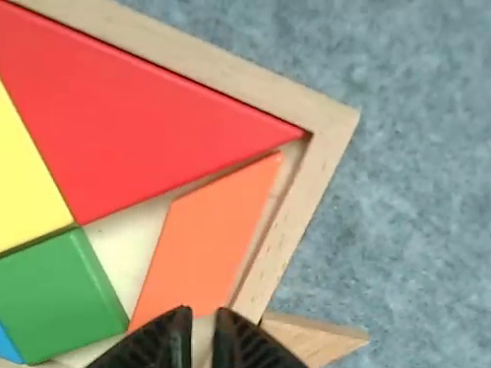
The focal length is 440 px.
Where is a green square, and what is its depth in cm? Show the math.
Location: (49, 294)
Edges: (29, 247), (71, 349)
Apparent span = sqrt((71 - 29)**2 + (349 - 247)**2) = 110 px
Physical span ~ 3.5 cm
Depth = focal length * physical span / apparent span = 440 * 3.5 / 110 = 14.0 cm
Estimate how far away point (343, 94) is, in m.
0.128
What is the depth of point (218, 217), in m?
0.129
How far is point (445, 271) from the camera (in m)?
0.141
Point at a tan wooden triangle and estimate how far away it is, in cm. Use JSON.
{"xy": [319, 343], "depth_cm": 13.9}
